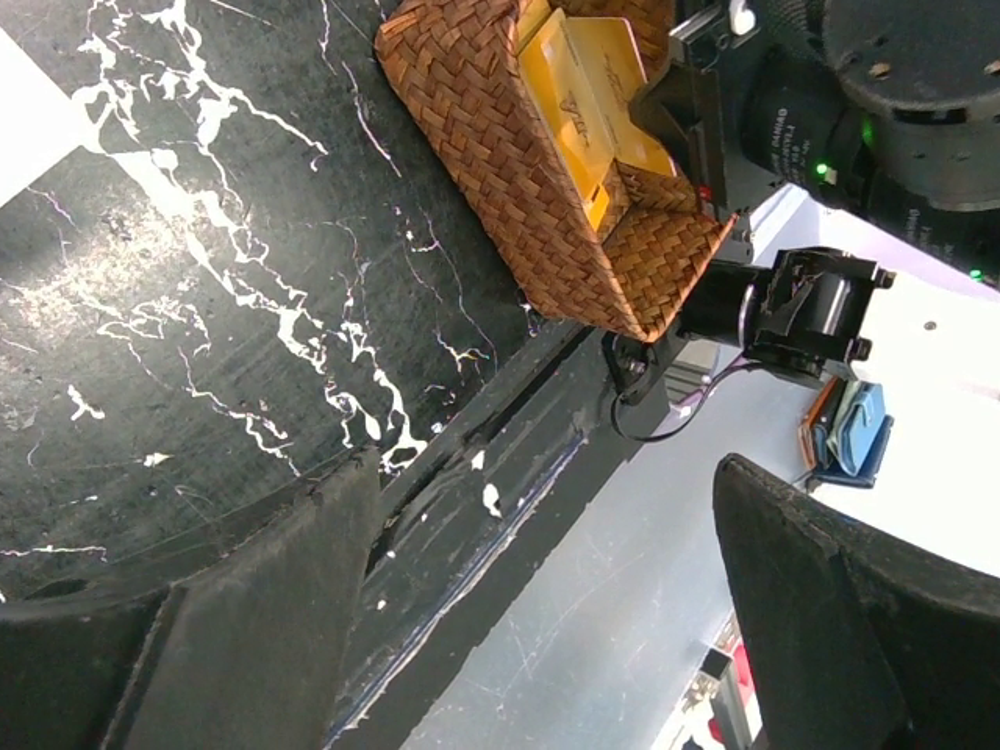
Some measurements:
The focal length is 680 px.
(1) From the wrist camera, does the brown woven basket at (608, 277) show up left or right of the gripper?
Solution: Right, no doubt.
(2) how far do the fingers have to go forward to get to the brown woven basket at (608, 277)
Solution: Still 16.5 centimeters.
